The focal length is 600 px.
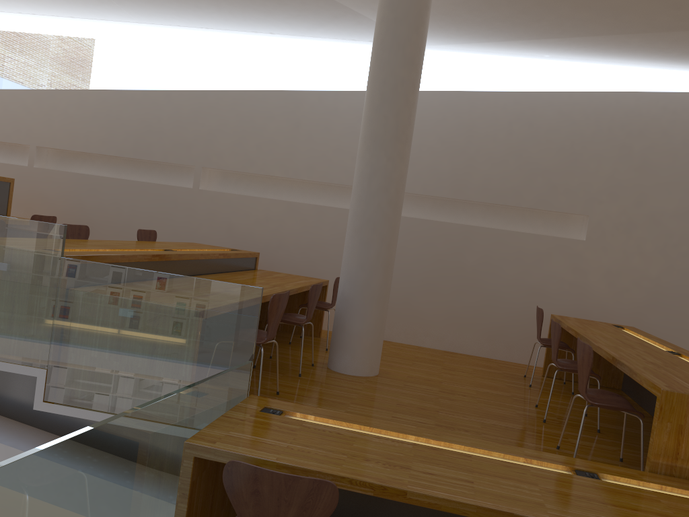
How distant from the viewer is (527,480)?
2.37 m

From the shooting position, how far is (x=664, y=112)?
19.8ft

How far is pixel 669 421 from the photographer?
2.68m

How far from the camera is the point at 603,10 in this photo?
4.91m

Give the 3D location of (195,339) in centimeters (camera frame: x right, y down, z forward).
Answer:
(-76, 41, 305)

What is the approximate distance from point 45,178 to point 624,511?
7.22m

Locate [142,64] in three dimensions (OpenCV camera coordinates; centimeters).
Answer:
(-243, -234, 720)

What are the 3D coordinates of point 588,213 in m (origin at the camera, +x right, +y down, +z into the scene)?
(2.53, -0.47, 6.18)

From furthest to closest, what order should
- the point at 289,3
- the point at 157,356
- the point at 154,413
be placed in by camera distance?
the point at 289,3 → the point at 157,356 → the point at 154,413

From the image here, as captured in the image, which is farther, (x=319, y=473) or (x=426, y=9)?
(x=426, y=9)

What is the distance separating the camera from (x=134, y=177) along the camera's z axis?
7.35 m

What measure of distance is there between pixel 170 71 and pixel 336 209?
8.69ft

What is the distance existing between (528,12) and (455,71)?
54.9 inches

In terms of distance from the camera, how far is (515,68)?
6.41m

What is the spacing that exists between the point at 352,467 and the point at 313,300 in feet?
7.75

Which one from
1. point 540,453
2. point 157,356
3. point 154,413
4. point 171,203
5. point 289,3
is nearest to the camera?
point 154,413

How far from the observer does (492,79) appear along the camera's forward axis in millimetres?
6458

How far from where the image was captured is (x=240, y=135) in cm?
686

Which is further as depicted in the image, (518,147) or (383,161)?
(518,147)

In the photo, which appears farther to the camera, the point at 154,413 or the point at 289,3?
the point at 289,3

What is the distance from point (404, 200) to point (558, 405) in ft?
9.56

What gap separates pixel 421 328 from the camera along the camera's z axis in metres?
6.51

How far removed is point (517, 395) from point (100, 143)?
5.54 meters
